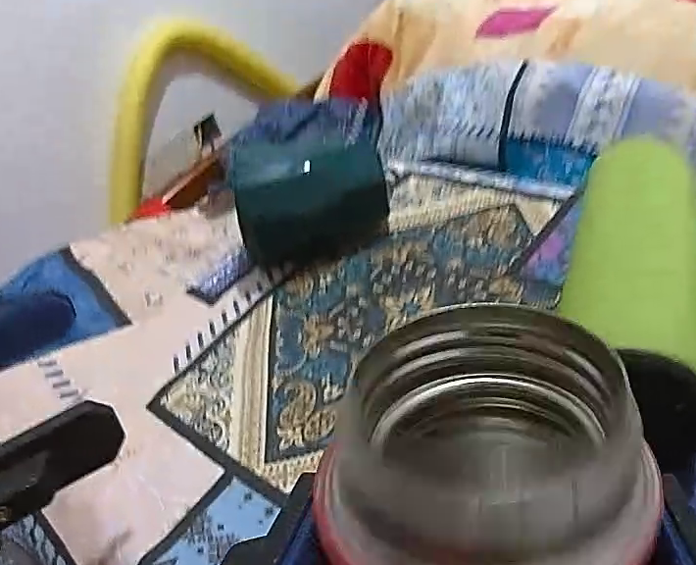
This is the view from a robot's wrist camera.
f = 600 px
Operator: Give the range difference of point (174, 526) relative to point (590, 530).
Robot: about 17.0cm
Operator: Estimate the depth separation of point (277, 81) relative to point (199, 560).
Robot: about 126.7cm
Operator: Point (471, 554) or point (140, 481): which one is farther away from the camera?
Robot: point (140, 481)
Operator: please estimate depth for point (255, 80)
Robot: about 147.2cm
